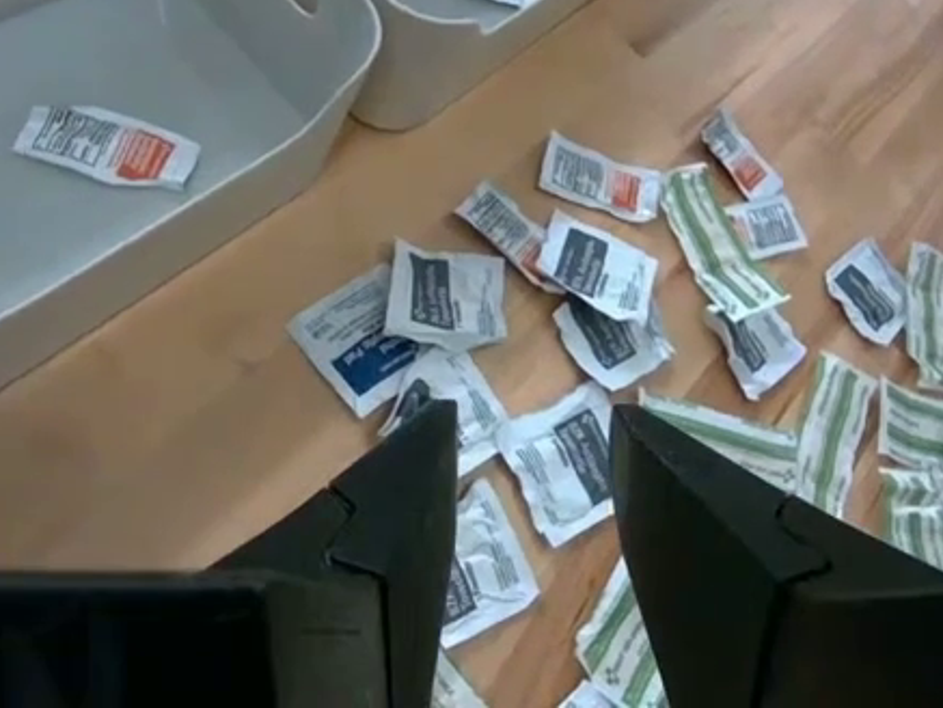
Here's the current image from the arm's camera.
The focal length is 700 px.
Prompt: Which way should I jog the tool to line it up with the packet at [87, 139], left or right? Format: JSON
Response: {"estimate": "left"}

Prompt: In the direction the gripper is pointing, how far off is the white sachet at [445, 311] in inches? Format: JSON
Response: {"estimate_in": 7}

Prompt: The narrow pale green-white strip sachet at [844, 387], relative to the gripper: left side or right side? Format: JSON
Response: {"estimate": "right"}

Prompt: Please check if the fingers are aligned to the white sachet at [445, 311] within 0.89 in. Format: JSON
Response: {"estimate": false}

